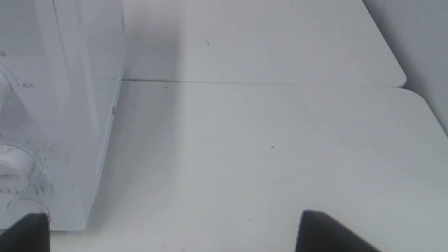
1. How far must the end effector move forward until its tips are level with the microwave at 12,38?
0.161 m from the fingertips.
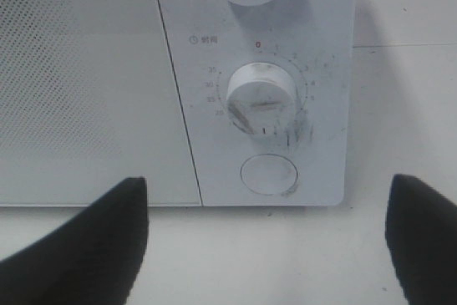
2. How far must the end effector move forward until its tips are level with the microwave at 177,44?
0.106 m from the fingertips.
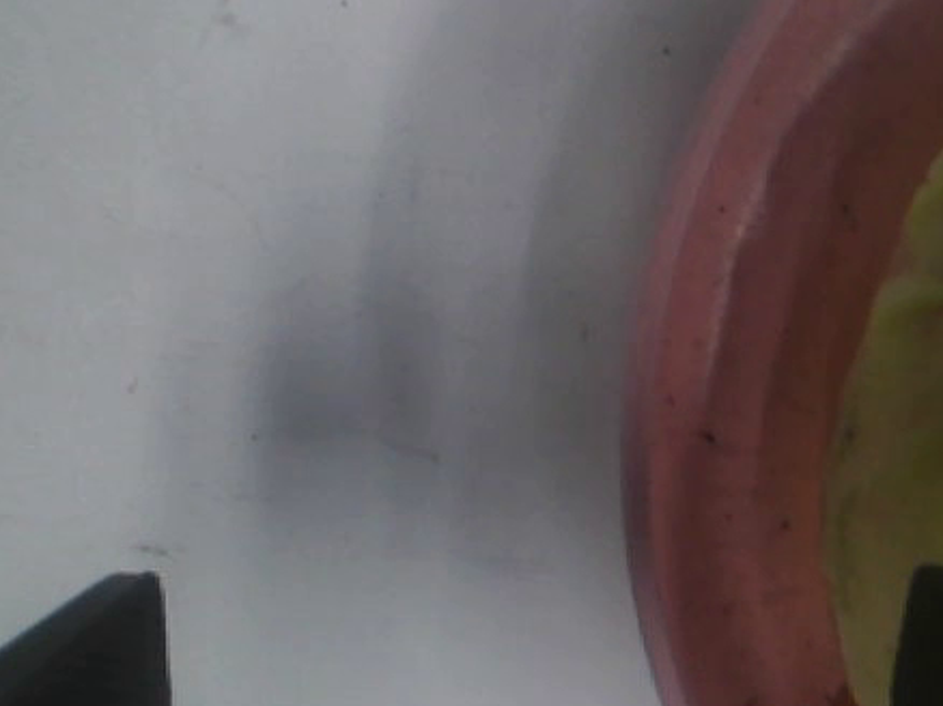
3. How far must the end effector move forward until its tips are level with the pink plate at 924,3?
0.064 m from the fingertips.
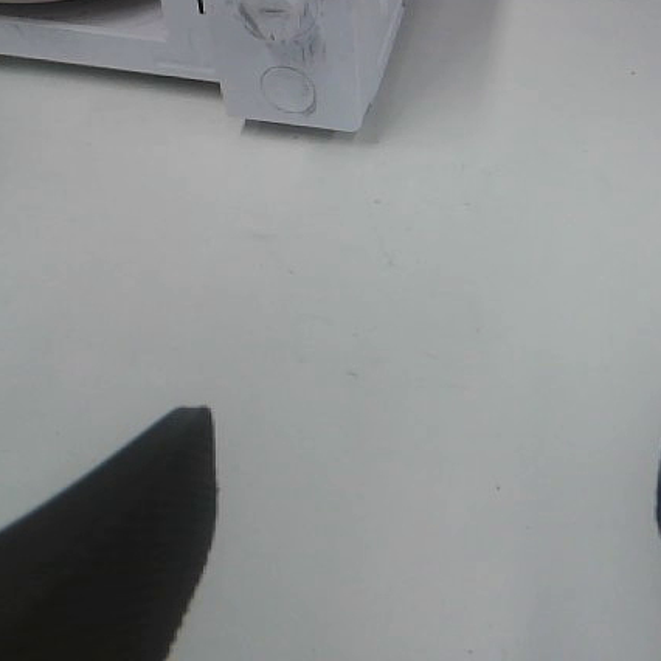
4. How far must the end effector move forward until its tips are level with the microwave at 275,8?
0.362 m from the fingertips.
